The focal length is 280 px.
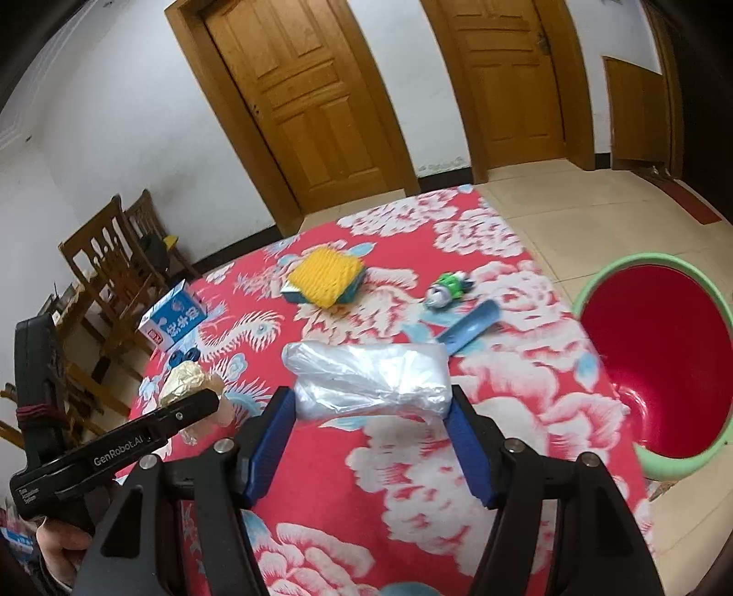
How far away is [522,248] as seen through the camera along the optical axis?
0.835 ft

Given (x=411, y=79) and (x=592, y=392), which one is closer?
(x=592, y=392)

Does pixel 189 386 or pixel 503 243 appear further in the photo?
pixel 503 243

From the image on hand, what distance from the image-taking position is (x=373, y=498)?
0.500ft

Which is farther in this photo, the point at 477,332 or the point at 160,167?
the point at 160,167

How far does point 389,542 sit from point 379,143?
74.88 inches

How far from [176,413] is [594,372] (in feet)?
0.926

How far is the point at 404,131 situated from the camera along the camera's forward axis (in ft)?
4.411

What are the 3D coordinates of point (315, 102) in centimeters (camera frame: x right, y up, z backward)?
(-33.3, 138.2, -138.2)

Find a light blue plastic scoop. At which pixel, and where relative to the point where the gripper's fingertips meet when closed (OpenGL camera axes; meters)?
(467, 328), offset (0.075, 0.029, -0.077)

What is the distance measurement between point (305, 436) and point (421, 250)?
22.8 centimetres

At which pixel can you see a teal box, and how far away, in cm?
(353, 291), 28.9 cm

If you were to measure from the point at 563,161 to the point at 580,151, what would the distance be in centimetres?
19.2

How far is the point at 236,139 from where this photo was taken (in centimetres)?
134.9

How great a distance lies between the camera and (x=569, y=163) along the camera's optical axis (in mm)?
1426

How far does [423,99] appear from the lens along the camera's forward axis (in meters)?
1.188

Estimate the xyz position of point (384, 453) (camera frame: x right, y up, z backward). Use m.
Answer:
(0.011, -0.089, -0.172)

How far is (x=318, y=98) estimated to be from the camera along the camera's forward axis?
1365 millimetres

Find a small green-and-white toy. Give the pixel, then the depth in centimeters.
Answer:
(446, 288), 22.7 centimeters

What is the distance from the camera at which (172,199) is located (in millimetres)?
1602
